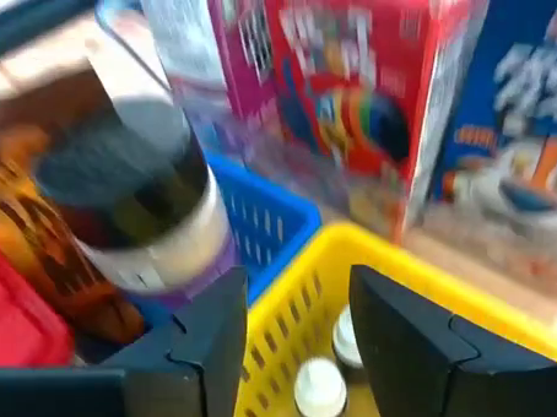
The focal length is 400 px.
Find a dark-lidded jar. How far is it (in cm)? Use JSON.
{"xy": [125, 179], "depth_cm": 9.7}
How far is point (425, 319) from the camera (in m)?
0.073
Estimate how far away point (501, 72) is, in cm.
13.0
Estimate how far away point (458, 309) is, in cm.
12.8
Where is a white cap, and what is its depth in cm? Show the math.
Pixel: (322, 388)
Edge pixels: (295, 391), (346, 391)
Apparent size = 346 − 295 = 51 px
Actual size ≈ 1.7 cm
Distance from the camera = focal length × actual size ÷ apparent size = 400 × 1.7 ÷ 51 = 13.3 cm
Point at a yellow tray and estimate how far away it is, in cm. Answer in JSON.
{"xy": [297, 310], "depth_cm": 14.6}
